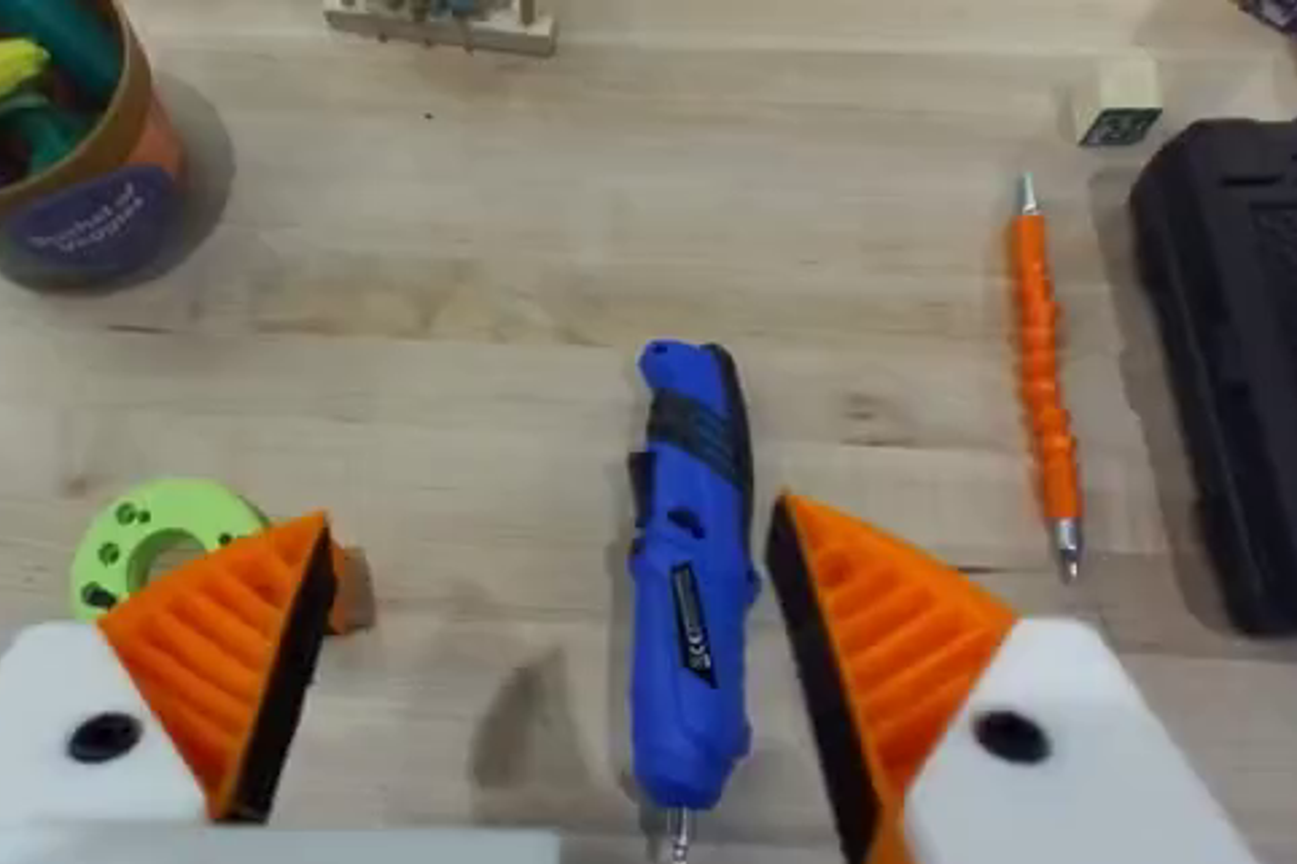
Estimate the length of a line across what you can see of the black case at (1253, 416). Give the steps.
Actual size: about 22.8 cm
Edges: (1253, 122), (1253, 631)
Size in the image = 631 - 122 = 509 px
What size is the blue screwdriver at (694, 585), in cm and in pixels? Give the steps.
Actual size: about 20.0 cm
Edges: (694, 345), (694, 811)
Size in the image = 811 - 345 = 466 px
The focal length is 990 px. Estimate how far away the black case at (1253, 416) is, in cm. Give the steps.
Depth = focal length * actual size / size in the image = 990 * 22.8 / 509 = 44.3 cm
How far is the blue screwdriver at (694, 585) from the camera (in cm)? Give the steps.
Depth = focal length * actual size / size in the image = 990 * 20.0 / 466 = 42.5 cm
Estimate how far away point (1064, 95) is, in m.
0.527
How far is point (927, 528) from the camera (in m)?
0.454
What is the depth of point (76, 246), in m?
0.463
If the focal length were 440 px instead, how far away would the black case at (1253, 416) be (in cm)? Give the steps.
Depth = focal length * actual size / size in the image = 440 * 22.8 / 509 = 19.7 cm
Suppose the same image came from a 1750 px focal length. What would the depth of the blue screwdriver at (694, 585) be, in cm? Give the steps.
Depth = focal length * actual size / size in the image = 1750 * 20.0 / 466 = 75.1 cm
